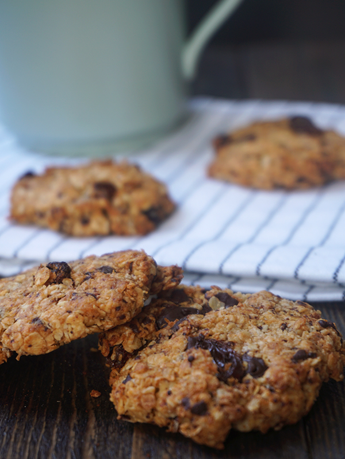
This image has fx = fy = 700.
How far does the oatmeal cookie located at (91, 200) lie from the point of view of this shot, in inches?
11.8 in

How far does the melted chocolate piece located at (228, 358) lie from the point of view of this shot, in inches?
8.4 in

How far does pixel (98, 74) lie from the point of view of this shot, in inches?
14.0 in

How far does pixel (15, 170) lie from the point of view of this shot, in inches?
14.6 in

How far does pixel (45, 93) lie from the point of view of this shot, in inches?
14.1 in

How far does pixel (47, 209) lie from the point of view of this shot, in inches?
12.0 in

